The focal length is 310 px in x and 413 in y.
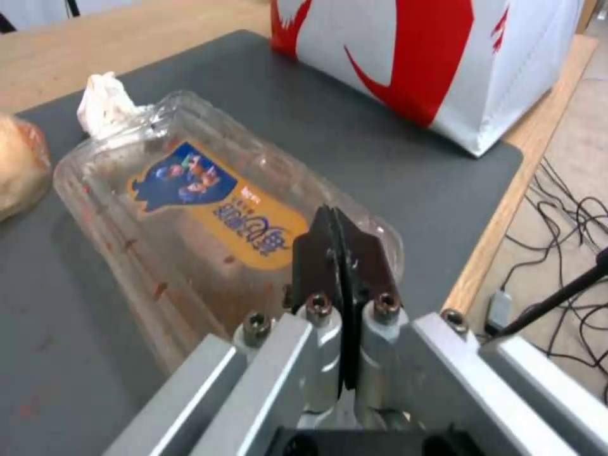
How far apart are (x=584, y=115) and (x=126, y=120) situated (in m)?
2.455

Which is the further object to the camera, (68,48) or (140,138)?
(68,48)

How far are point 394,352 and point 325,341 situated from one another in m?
0.020

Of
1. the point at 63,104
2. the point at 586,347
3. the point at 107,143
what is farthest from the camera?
the point at 586,347

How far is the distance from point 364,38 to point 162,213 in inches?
7.66

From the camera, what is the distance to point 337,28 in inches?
11.00

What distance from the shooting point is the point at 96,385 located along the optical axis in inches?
5.82

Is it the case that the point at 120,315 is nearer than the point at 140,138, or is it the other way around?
the point at 120,315

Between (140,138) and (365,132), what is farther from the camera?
(365,132)

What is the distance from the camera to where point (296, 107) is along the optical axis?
1.027ft

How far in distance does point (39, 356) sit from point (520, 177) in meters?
0.333

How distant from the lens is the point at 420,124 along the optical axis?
27.1 cm

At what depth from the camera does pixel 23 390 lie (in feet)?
0.479

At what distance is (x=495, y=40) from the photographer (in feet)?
0.695

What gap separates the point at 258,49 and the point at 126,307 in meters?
0.325

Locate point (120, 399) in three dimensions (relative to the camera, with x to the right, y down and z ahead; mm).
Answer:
(-87, 60, 144)

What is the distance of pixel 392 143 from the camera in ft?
0.888

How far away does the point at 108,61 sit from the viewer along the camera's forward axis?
0.401 m

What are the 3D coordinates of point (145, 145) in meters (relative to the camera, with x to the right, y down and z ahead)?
(-0.121, -0.048, 0.234)

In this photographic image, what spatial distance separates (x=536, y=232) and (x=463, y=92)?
134.7 centimetres

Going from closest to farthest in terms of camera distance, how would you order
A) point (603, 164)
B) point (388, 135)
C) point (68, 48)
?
point (388, 135) < point (68, 48) < point (603, 164)

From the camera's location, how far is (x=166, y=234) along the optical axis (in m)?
0.187

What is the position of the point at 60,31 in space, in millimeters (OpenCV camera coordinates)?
(-387, -237, 485)
